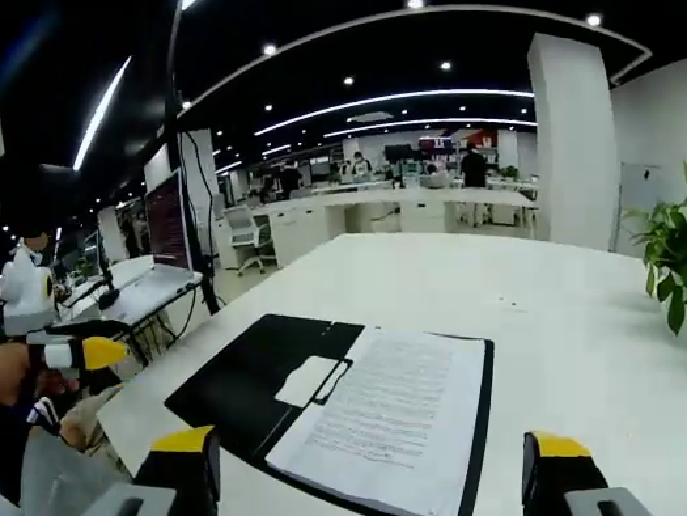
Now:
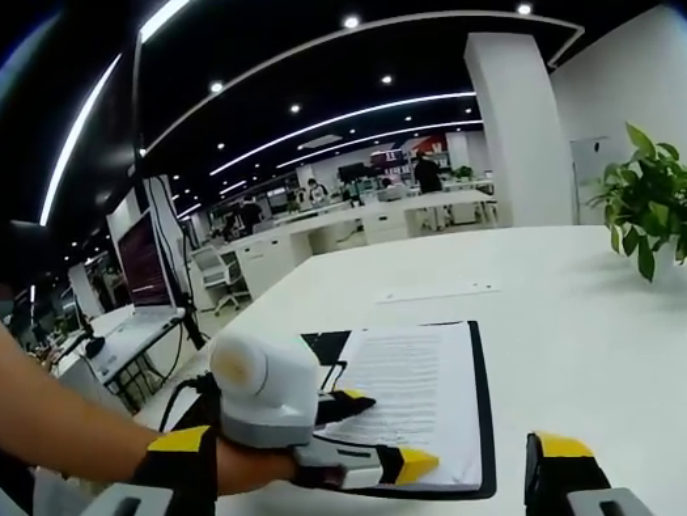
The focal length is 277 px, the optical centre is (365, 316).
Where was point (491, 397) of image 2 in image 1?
[489, 430]
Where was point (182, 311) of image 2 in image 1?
[199, 276]
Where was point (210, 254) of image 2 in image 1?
[242, 214]
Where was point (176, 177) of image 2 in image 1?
[219, 133]
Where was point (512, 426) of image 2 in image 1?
[501, 466]
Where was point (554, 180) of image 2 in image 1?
[598, 199]
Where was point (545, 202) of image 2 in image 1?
[585, 220]
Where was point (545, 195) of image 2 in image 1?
[587, 213]
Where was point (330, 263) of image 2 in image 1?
[358, 247]
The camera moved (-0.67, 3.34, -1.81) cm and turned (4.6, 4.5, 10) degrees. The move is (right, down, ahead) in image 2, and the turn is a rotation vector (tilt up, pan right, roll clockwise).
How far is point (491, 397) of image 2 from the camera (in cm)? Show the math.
Match in image 1: (489, 430)
Lens distortion: too large to triangulate
Depth ≈ 30.3 cm
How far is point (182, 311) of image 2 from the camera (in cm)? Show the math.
Match in image 1: (199, 276)
Lens distortion: too large to triangulate
Depth ≈ 51.8 cm
